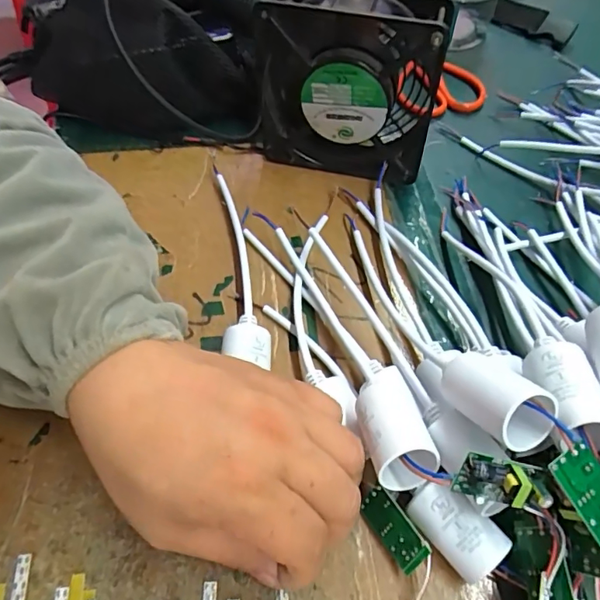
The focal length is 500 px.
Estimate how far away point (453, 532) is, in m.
0.221
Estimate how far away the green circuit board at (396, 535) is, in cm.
23.5
